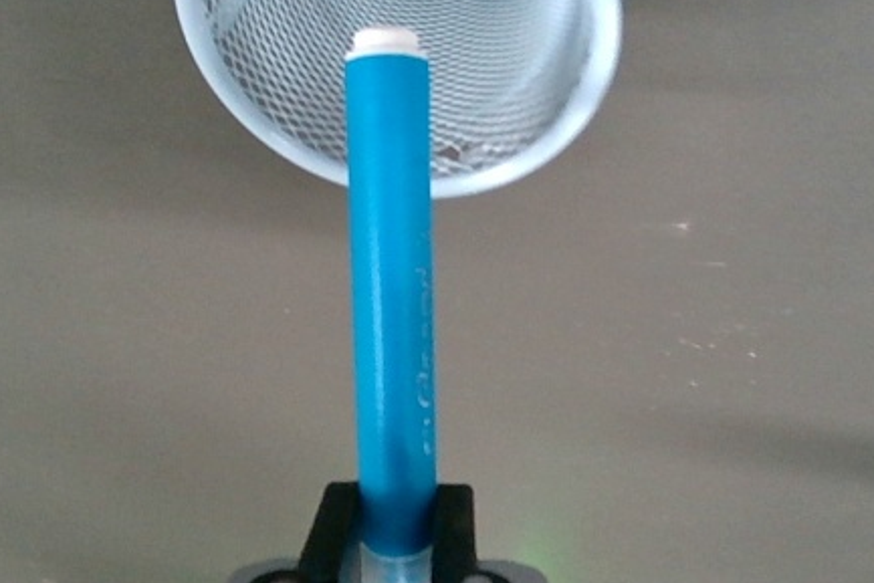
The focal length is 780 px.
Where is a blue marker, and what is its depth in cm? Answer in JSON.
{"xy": [390, 150], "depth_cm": 13.6}
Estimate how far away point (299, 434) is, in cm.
47.0
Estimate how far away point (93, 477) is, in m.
0.558
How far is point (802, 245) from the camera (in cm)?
30.5
